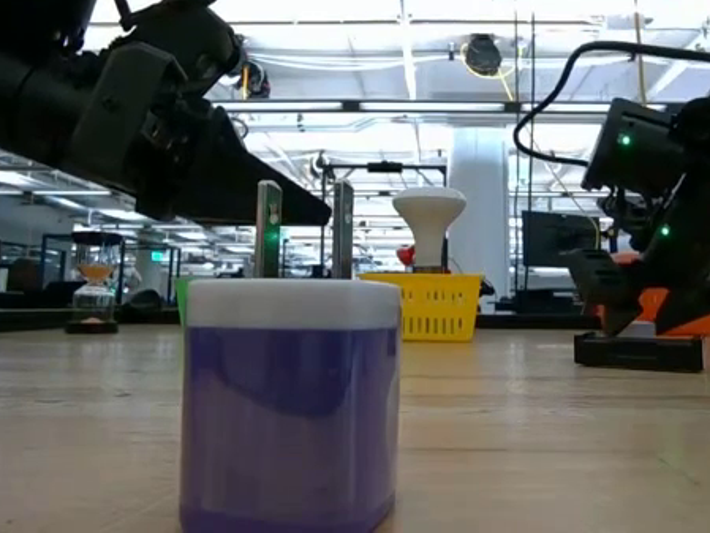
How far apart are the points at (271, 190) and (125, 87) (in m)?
0.093
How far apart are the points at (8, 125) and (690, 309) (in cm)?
52.0
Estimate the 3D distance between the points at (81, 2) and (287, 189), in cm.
14.2
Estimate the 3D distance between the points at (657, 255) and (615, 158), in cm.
10.1
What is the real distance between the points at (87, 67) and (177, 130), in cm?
5.6
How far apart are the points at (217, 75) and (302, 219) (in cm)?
10.9
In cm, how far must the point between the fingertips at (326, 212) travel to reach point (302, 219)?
1.6
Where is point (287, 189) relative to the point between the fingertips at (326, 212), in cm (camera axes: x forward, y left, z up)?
-1.6, 1.8, 1.2
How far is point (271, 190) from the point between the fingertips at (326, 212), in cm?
3.4
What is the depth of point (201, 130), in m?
0.250
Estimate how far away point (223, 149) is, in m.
0.266
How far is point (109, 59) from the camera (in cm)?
19.3
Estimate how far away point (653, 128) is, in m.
0.399
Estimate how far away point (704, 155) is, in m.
0.389
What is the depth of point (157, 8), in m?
0.263
